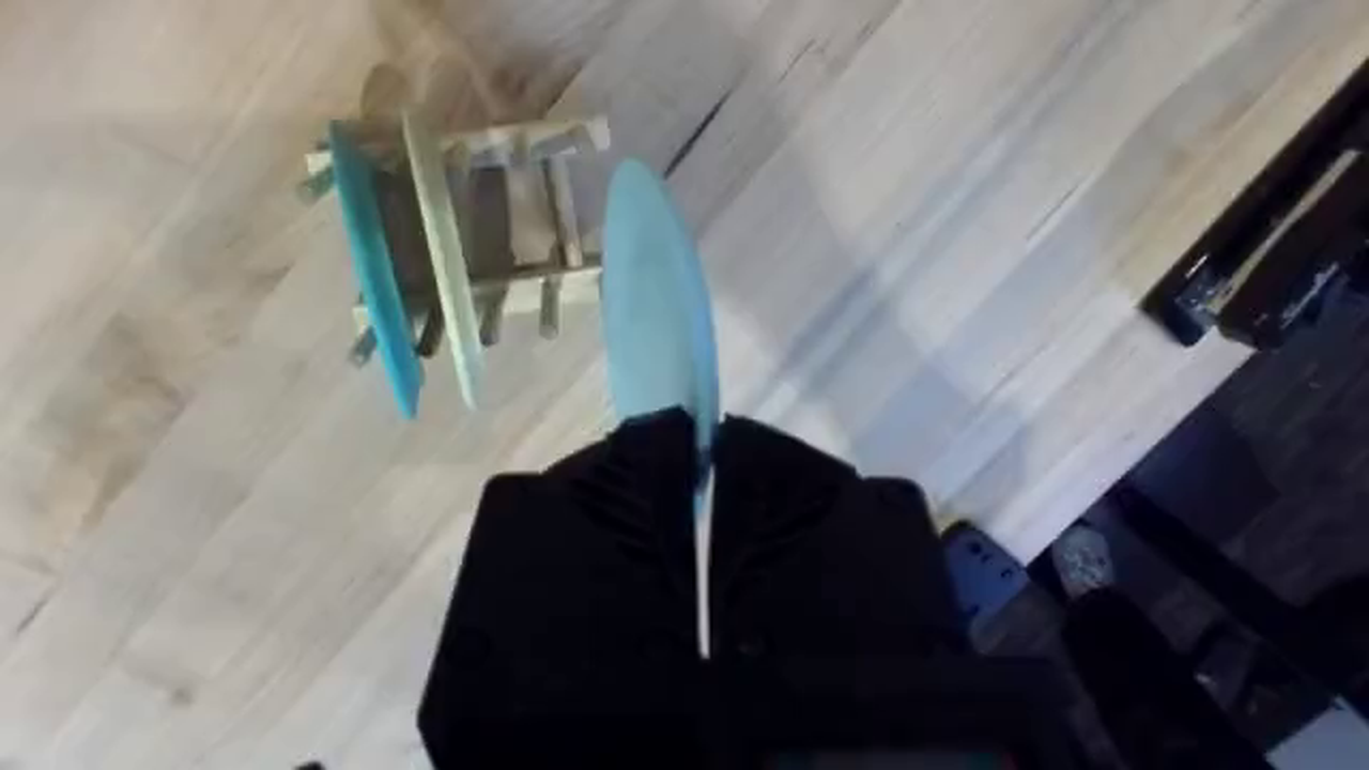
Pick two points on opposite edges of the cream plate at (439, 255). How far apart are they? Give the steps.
Actual size ≈ 9.9 cm
Opposite edges: (419, 120), (476, 406)
Size in the image = √((476 − 419)² + (406 − 120)²) = 292 px
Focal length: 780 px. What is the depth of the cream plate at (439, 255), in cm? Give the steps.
Depth = focal length × actual size ÷ size in the image = 780 × 9.9 ÷ 292 = 26.4 cm
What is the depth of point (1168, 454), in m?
1.729
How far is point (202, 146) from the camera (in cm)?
32.7
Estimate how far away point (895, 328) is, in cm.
42.2
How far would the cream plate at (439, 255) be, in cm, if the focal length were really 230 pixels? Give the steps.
Depth = focal length × actual size ÷ size in the image = 230 × 9.9 ÷ 292 = 7.8 cm
